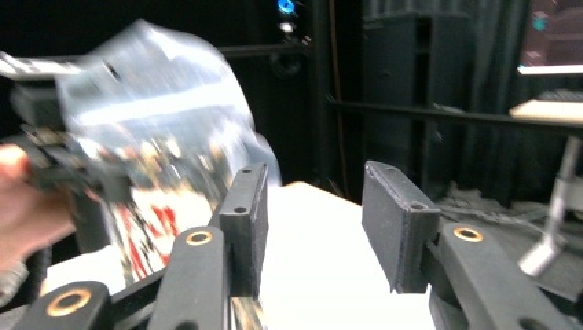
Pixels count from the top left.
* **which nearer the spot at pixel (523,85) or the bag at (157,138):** The bag at (157,138).
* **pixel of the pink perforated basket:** Not in this picture.
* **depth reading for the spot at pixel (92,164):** 0.2m.
